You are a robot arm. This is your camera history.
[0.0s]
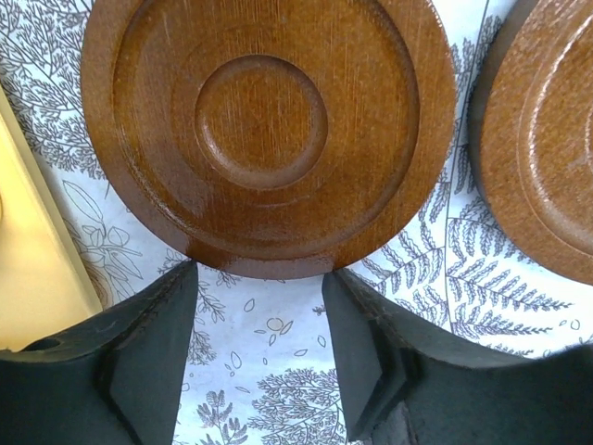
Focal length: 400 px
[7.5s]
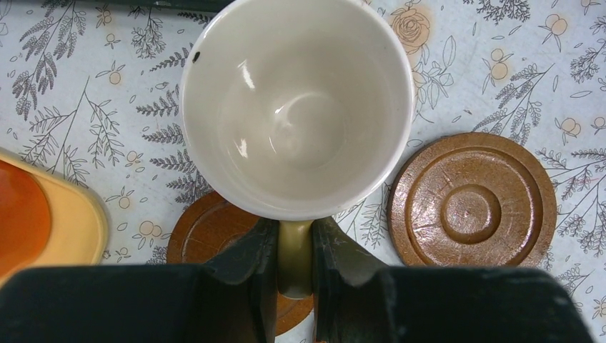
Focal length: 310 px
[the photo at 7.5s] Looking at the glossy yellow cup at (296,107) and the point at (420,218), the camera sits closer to the glossy yellow cup at (296,107).
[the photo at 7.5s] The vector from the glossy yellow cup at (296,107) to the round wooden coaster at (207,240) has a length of 12.1 cm.
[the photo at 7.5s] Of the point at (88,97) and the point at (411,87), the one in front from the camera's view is the point at (411,87).
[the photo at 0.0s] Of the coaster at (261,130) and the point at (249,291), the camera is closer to the coaster at (261,130).
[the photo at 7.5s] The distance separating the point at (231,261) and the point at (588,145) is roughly 25.3 cm.
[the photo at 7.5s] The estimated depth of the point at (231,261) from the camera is 7.8 cm.
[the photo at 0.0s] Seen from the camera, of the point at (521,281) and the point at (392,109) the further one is the point at (521,281).
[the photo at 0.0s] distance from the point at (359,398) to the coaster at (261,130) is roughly 8.0 cm
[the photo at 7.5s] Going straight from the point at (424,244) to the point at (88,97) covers 25.5 cm.
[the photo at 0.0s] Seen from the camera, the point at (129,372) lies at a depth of 7.4 cm.
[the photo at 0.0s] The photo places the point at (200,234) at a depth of 13.1 cm.
